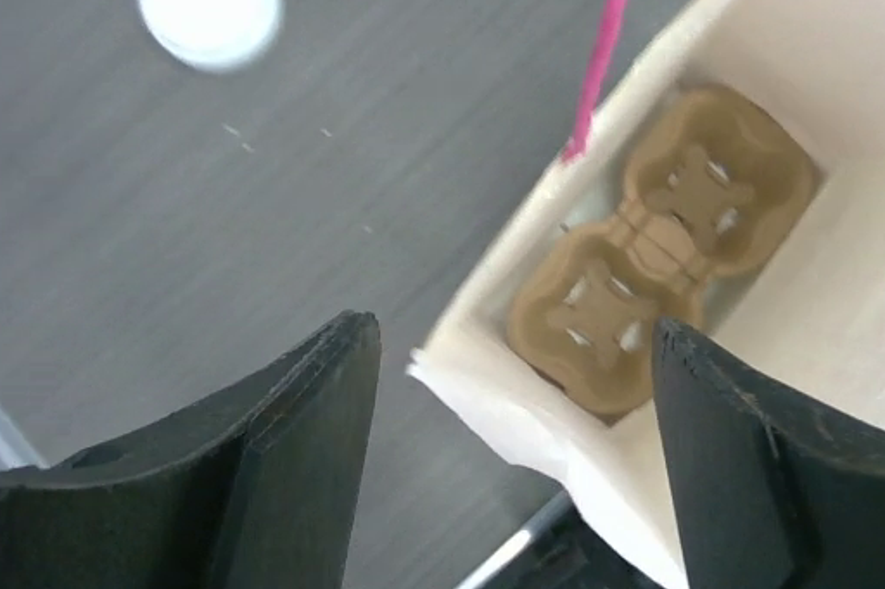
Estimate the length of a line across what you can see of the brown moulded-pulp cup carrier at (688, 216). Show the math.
Actual size ≈ 21.2 cm
Edges: (552, 381), (771, 118)
Size in pixels = √((771 - 552)² + (381 - 118)²) = 342 px
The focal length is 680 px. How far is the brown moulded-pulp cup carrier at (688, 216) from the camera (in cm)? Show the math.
Distance from the camera = focal length × actual size / size in pixels = 680 × 21.2 / 342 = 42.2 cm
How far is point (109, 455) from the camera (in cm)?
7.4
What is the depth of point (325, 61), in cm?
46.8
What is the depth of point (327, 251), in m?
0.46
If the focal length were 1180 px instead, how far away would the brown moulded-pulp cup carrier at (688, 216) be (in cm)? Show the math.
Distance from the camera = focal length × actual size / size in pixels = 1180 × 21.2 / 342 = 73.1 cm
